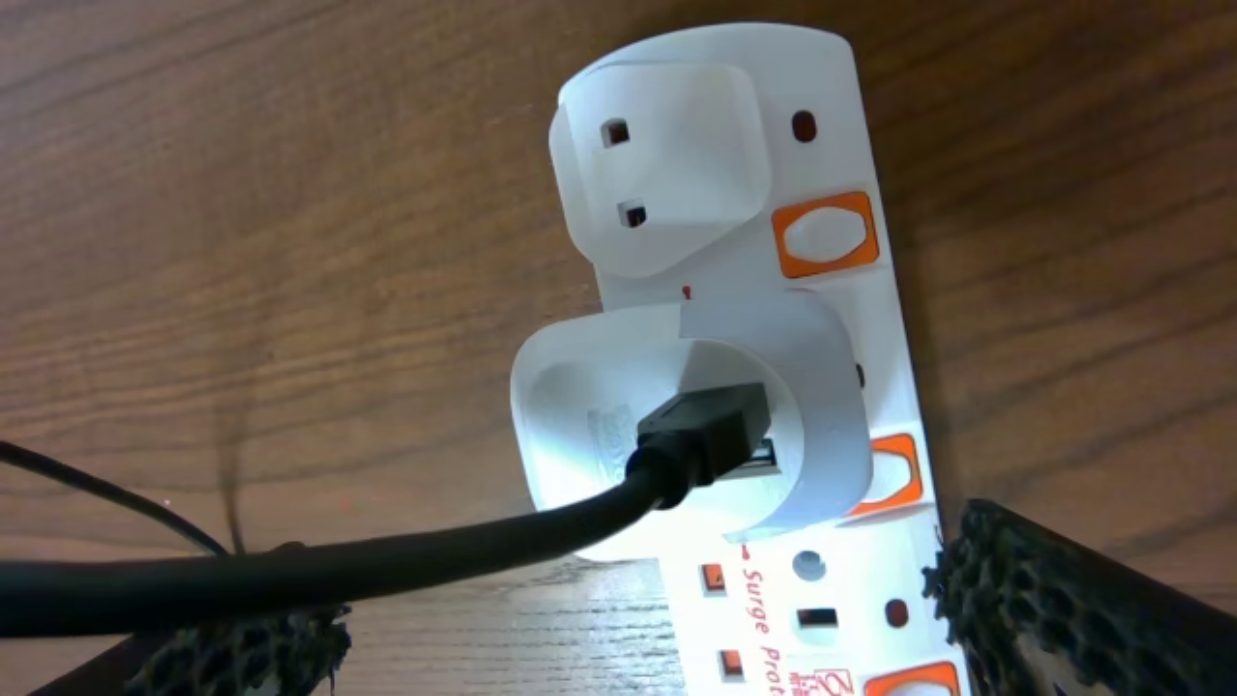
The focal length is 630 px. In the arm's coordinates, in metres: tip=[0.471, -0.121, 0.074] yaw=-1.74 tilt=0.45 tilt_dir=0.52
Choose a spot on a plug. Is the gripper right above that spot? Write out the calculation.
Plug: pixel (660, 153)
Spot straight below the gripper: (657, 510)
Error right in the image ~ -0.005 m
Error up in the image ~ 0.073 m
Image right, in the arm's axes = (cos(yaw), sin(yaw)) = (cos(-1.74), sin(-1.74)) = (-0.168, -0.986)
Image up, in the arm's axes = (-sin(yaw), cos(yaw)) = (0.986, -0.168)
Move = error right * image right + error up * image up = -0.005 * (-0.168, -0.986) + 0.073 * (0.986, -0.168) = (0.073, -0.007) m
Target = tip + move = (0.471, -0.121) + (0.073, -0.007) = (0.544, -0.128) m
Distance to move = sqrt(0.073**2 + (-0.007)**2) = 0.073 m
Lined up (within 0.02 m)? 0.073 >= 0.02, so no
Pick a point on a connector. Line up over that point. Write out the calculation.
Connector: pixel (702, 434)
Spot straight below the gripper: (657, 510)
Error right in the image ~ 0.015 m
Error up in the image ~ 0.025 m
Image right, in the arm's axes = (cos(yaw), sin(yaw)) = (cos(-1.74), sin(-1.74)) = (-0.168, -0.986)
Image up, in the arm's axes = (-sin(yaw), cos(yaw)) = (0.986, -0.168)
Move = error right * image right + error up * image up = 0.015 * (-0.168, -0.986) + 0.025 * (0.986, -0.168) = (0.022, -0.019) m
Target = tip + move = (0.471, -0.121) + (0.022, -0.019) = (0.493, -0.140) m
Distance to move = sqrt(0.022**2 + (-0.019)**2) = 0.029 m
Lined up to begin with (within 0.02 m)? 0.029 >= 0.02, so no
